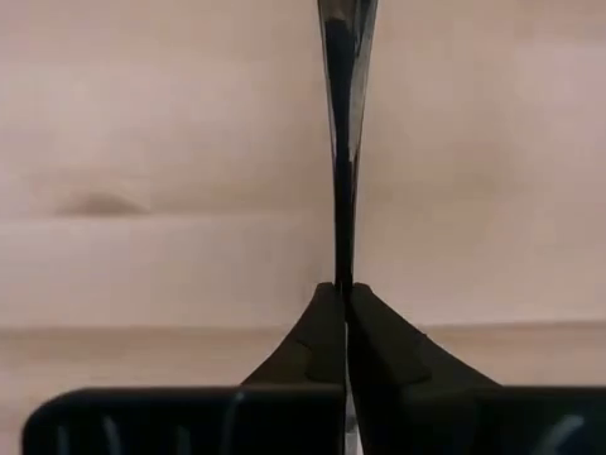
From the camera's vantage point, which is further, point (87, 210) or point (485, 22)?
point (87, 210)

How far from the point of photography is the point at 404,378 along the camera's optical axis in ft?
0.201

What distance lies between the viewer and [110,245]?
0.460 feet

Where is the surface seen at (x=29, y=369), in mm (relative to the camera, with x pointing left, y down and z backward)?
(105, 55, -157)

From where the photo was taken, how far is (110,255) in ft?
0.464

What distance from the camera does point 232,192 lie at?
13.2cm

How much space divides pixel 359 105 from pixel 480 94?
0.036m

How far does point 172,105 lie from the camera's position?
4.93 inches

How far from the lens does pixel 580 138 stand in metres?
0.122

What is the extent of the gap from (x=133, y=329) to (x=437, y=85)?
132 millimetres

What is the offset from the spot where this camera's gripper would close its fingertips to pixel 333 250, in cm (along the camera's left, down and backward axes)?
(0.2, -1.1, -2.7)

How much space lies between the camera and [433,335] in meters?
0.145

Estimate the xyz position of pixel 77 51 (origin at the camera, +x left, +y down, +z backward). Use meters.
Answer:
(0.067, -0.052, -0.122)

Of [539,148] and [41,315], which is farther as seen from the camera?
[41,315]

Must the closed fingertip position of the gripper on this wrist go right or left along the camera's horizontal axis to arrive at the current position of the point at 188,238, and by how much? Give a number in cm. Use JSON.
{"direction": "left", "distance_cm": 5.0}

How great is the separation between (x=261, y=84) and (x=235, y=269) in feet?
0.200

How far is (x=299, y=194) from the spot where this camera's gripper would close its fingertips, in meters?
0.040

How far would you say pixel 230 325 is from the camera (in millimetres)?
147

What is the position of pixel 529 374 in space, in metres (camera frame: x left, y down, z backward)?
(-0.083, 0.054, -0.148)

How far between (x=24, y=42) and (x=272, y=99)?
0.075 metres

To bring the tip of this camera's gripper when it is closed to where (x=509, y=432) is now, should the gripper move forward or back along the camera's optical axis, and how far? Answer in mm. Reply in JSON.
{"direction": "back", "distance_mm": 73}

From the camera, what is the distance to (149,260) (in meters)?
0.141

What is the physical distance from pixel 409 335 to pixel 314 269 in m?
0.065

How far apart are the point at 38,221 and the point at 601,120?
0.183m

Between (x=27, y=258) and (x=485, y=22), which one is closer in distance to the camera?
(x=485, y=22)
